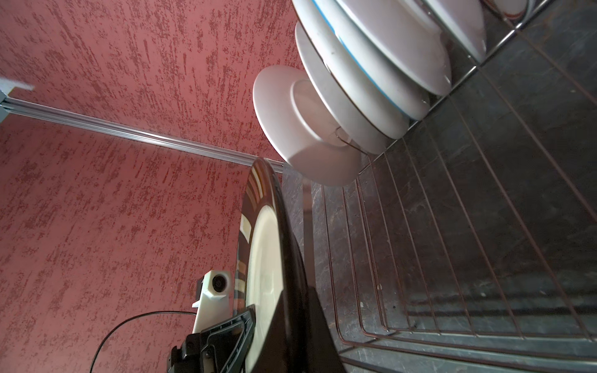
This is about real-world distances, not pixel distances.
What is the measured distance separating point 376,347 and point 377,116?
0.267m

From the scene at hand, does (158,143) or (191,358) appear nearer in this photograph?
(191,358)

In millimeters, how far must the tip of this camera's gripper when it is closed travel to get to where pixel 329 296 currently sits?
345

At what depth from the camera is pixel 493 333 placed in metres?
0.166

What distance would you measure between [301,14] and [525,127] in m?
0.196

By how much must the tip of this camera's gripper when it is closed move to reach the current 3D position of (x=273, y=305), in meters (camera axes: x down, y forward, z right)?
(0.047, 0.081, -0.017)

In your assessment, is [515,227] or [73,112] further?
[73,112]

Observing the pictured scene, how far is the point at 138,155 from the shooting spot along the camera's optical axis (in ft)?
2.573

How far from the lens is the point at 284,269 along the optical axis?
0.077m

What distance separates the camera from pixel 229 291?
29.0 cm

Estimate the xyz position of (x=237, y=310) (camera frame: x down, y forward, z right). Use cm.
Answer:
(14.3, 24.6, -6.8)

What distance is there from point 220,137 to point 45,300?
647mm

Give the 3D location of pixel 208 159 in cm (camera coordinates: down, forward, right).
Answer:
(-8.5, 87.7, -36.1)

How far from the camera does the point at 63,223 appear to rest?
2.060 ft

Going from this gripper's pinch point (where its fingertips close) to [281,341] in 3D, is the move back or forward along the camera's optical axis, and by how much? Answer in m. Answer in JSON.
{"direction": "back", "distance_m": 0.029}

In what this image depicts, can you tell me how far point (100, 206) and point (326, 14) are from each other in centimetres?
86.4

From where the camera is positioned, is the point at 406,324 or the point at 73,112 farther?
the point at 73,112

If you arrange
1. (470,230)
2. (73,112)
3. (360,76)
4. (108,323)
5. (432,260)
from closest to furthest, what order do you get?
(360,76) → (470,230) → (432,260) → (108,323) → (73,112)

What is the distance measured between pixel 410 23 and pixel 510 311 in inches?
8.46

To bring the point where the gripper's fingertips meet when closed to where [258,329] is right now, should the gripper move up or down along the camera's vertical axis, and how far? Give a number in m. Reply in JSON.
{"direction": "down", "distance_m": 0.082}

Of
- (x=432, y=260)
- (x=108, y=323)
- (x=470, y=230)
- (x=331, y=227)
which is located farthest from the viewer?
(x=108, y=323)

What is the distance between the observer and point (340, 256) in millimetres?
387

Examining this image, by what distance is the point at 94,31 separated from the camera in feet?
1.620

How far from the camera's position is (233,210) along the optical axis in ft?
2.719

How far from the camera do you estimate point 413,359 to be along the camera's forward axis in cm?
22.5

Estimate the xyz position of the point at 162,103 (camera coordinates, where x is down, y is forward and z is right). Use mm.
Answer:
(-236, 684, -432)

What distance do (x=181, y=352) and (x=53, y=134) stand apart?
3.001 feet
